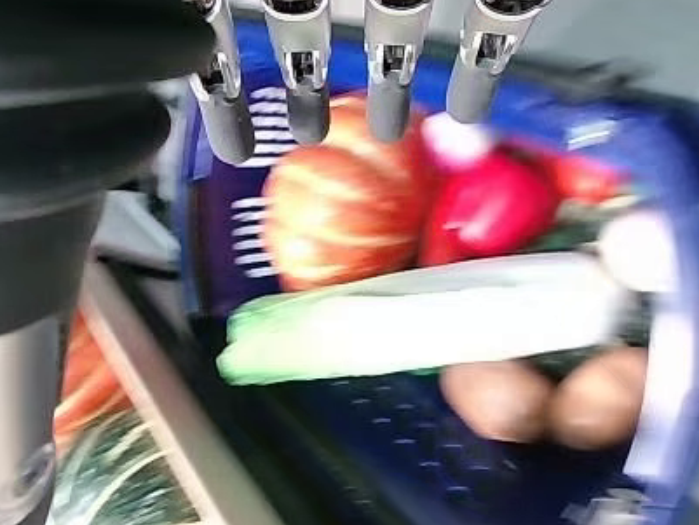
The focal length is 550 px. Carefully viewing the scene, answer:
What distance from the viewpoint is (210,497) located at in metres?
0.37

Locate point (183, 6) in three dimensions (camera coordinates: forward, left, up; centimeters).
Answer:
(6.2, 1.8, 2.8)

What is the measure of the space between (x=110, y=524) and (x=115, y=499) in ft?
0.05

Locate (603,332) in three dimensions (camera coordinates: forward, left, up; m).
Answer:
(0.420, -0.190, -0.053)

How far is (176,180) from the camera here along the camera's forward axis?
560 millimetres

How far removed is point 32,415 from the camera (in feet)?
0.22

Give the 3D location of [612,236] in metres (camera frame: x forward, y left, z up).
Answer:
(0.423, -0.197, 0.019)

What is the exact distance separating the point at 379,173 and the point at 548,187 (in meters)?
0.14

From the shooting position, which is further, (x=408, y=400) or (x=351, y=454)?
(x=408, y=400)

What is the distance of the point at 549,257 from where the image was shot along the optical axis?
0.44m

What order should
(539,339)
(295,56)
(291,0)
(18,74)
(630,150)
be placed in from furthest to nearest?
(539,339), (630,150), (295,56), (291,0), (18,74)

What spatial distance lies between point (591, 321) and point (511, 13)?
329mm

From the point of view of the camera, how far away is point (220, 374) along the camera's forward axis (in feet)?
1.70

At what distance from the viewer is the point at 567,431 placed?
43.2 cm

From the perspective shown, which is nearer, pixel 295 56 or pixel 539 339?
pixel 295 56

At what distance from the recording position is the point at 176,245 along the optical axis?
57.8 cm

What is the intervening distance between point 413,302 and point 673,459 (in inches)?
8.45

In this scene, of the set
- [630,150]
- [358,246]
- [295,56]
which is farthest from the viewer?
[358,246]

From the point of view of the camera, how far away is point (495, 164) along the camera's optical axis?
1.524ft

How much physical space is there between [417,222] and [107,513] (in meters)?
0.34

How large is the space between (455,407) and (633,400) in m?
0.14

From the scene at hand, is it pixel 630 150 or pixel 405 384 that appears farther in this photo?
pixel 405 384

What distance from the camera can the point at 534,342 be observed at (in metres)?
0.43
